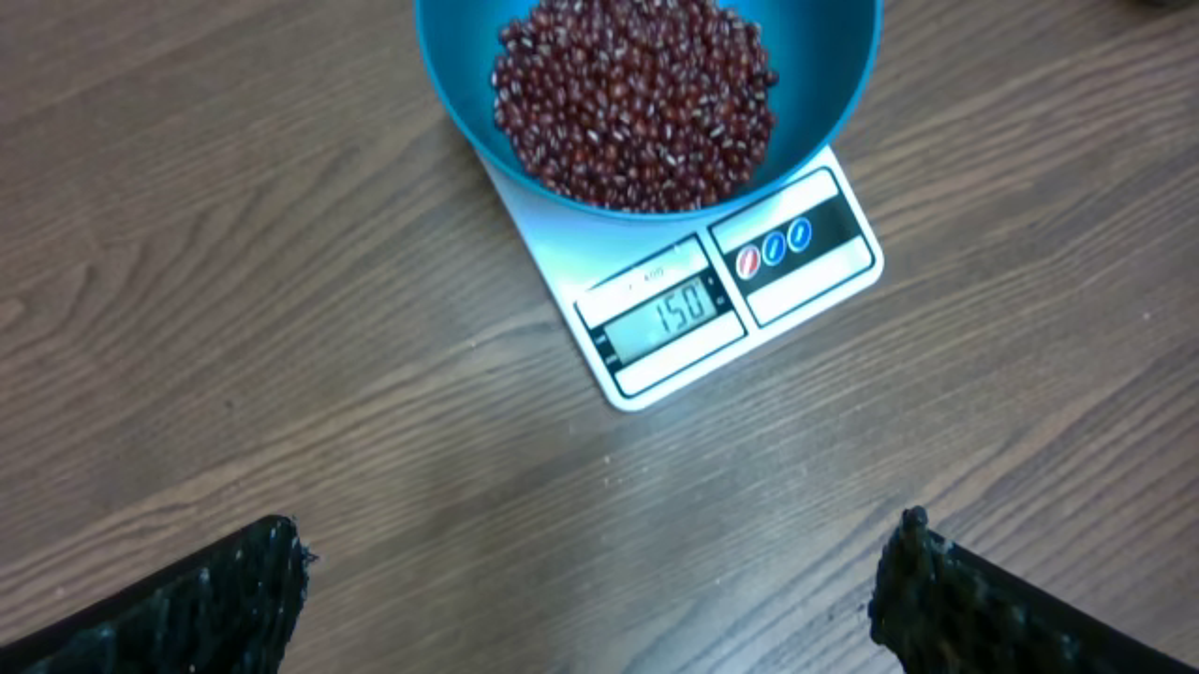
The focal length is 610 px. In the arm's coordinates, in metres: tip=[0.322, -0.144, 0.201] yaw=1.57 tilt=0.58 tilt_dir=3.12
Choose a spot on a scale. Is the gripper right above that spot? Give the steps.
Scale: at (823, 253)
Going straight down, the gripper lands at: (594, 458)
Offset right in the picture: about 0.110 m
Offset up in the picture: about 0.099 m
Picture right, in the arm's axes = (cos(yaw), sin(yaw)) = (cos(1.57), sin(1.57)) = (0.001, 1.000)
Picture up, in the arm's axes = (-sin(yaw), cos(yaw)) = (-1.000, 0.001)
Move = offset right * picture right + offset up * picture up = 0.110 * (0.001, 1.000) + 0.099 * (-1.000, 0.001) = (-0.099, 0.110) m
New position = tip + move = (0.322, -0.144) + (-0.099, 0.110) = (0.223, -0.034) m
Length of the move = sqrt((-0.099)^2 + 0.110^2) = 0.148 m
Lined up (within 0.02 m)? 0.148 >= 0.02, so no
